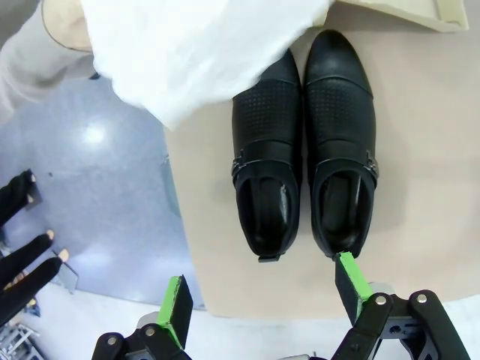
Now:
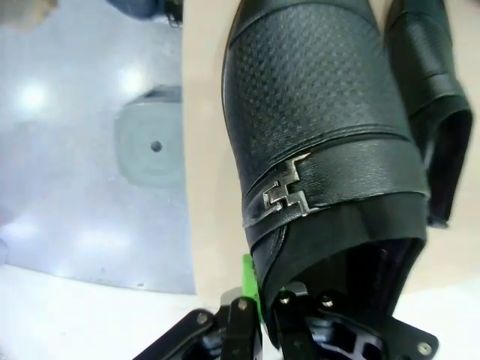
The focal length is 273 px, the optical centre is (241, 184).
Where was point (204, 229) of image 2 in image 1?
[199, 261]
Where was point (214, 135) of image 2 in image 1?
[193, 200]
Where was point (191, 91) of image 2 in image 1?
[174, 174]
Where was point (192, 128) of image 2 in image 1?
[180, 197]
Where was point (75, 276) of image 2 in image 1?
[140, 299]
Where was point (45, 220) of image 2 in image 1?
[111, 251]
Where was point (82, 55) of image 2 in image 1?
[129, 108]
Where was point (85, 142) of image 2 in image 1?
[142, 183]
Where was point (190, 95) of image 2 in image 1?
[175, 176]
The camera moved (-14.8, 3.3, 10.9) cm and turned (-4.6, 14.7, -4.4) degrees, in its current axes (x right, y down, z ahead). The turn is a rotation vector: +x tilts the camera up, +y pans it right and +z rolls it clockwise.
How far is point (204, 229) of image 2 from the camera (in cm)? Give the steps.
Same point in image 1: (199, 261)
Lens distortion: small
With the camera's turn undone = (199, 261) rotated by (4.6, -14.7, 4.4) degrees = (119, 236)
Disparity in x = 119 - 204 = -85 px
Pixels from centre = 119 - 241 = -122 px
Depth = (focal length × move right - pixels from centre × move ahead) / disparity = (273 × (-14.8) - (-122) × 10.9) / (-85) = (-4040.4 - (-1329.8)) / (-85) = -2710.6 / (-85) = 31.9 cm
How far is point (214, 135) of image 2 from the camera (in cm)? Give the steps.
Same point in image 1: (193, 200)
Lens distortion: small
With the camera's turn undone = (193, 200) rotated by (4.6, -14.7, 4.4) degrees = (115, 171)
Disparity in x = 115 - 214 = -99 px
Pixels from centre = 115 - 241 = -126 px
Depth = (focal length × move right - pixels from centre × move ahead) / disparity = (273 × (-14.8) - (-126) × 10.9) / (-99) = (-4040.4 - (-1373.4)) / (-99) = -2667 / (-99) = 26.9 cm
